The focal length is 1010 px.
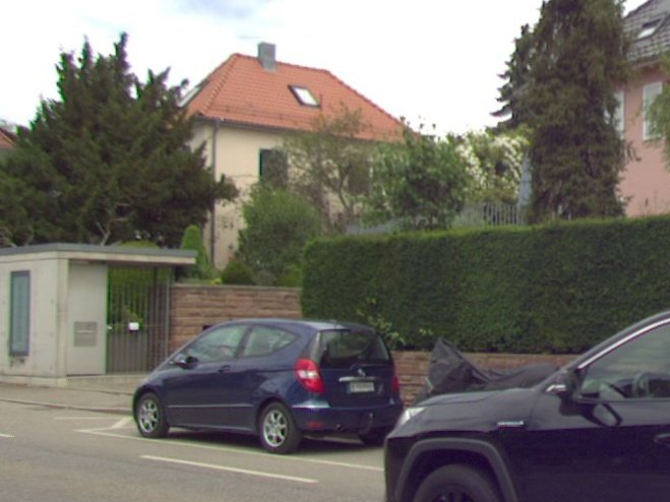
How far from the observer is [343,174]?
35.8 m

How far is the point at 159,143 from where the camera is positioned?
3480cm

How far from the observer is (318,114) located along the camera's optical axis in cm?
3583

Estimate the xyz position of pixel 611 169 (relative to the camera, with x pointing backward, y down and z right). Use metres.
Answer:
(-16.75, -1.37, 4.66)

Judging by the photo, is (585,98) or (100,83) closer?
(585,98)

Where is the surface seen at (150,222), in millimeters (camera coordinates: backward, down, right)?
(-34190, -863, -5543)

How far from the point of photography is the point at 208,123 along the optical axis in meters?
37.8

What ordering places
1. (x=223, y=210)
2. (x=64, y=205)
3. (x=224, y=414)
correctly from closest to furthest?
(x=224, y=414) → (x=64, y=205) → (x=223, y=210)

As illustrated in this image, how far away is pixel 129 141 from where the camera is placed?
109ft

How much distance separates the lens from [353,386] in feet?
40.3

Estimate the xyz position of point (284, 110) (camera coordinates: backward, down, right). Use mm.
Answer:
(-40853, -5264, -1770)

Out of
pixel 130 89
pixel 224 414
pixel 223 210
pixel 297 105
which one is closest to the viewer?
pixel 224 414

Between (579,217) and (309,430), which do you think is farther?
(579,217)

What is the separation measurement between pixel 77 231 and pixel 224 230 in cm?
711

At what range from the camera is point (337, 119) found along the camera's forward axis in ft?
137

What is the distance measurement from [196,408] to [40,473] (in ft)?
8.91

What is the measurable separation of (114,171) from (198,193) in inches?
114

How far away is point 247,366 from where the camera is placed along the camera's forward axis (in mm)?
12763

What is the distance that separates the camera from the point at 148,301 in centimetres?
2629

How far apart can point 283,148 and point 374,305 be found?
23.6 m

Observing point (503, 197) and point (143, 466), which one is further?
point (503, 197)

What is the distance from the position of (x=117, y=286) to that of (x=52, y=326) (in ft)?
17.2

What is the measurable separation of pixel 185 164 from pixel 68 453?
21.7 metres
